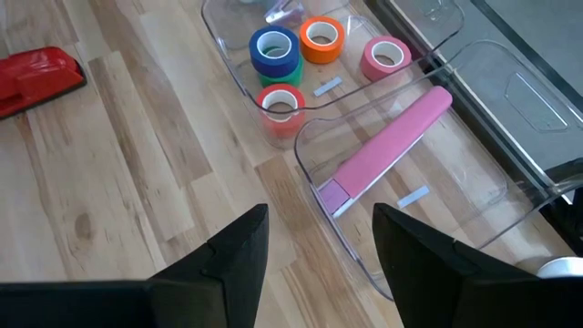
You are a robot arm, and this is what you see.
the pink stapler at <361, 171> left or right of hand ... right
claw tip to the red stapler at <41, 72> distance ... 41.6 cm
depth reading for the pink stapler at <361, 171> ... 29.6 cm
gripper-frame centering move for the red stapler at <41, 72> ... left 31.4 cm; up 3.5 cm
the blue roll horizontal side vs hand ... left
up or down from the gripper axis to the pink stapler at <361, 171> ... down
